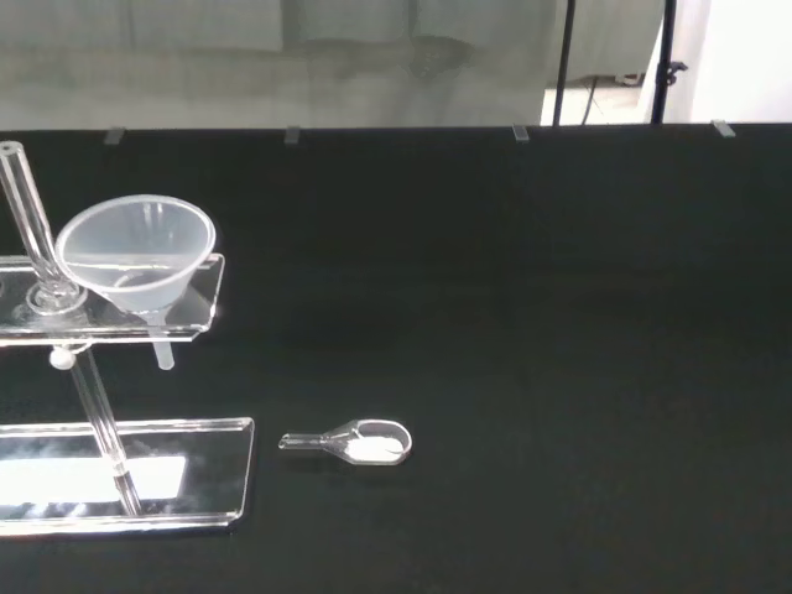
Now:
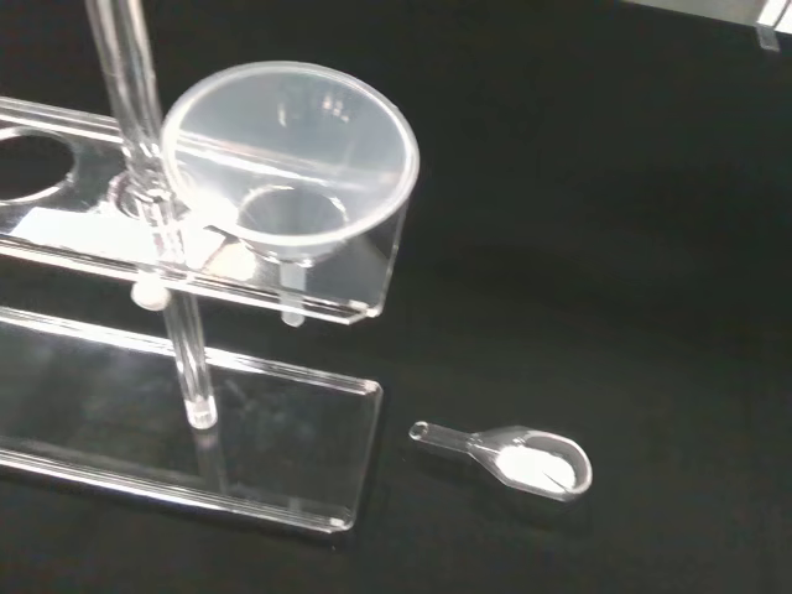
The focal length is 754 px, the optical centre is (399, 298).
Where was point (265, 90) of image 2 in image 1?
[117, 215]
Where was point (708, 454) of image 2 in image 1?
[494, 415]
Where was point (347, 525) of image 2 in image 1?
[238, 514]
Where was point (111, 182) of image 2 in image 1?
[28, 292]
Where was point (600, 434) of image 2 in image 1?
[418, 418]
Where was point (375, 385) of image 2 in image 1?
[249, 420]
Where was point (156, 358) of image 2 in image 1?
[80, 437]
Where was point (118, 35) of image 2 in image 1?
[19, 196]
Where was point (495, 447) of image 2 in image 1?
[342, 440]
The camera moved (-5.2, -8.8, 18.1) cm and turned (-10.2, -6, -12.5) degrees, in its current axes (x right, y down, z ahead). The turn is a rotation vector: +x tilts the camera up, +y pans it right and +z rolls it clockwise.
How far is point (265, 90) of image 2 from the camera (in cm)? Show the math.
Same point in image 1: (117, 215)
Lens distortion: small
With the camera's turn undone = (117, 215) rotated by (10.2, 6, 12.5) degrees = (233, 29)
Shift in y = 29 − 90 = -61 px
Pixels from centre = 29 − 298 = -269 px
Depth = (focal length × move down − pixels from centre × move ahead) / shift = (754 × (-8.8) − (-269) × 18.1) / (-61) = (-6635.2 − (-4868.9)) / (-61) = -1766.3 / (-61) = 29.0 cm
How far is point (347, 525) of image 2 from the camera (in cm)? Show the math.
Same point in image 1: (238, 514)
Lens distortion: small
With the camera's turn undone = (238, 514) rotated by (10.2, 6, 12.5) degrees = (296, 343)
Shift in y = 343 − 525 = -182 px
Pixels from centre = 343 − 298 = 45 px
Depth = (focal length × move down − pixels from centre × move ahead) / shift = (754 × (-8.8) − 45 × 18.1) / (-182) = (-6635.2 − 814.5) / (-182) = -7449.7 / (-182) = 40.9 cm
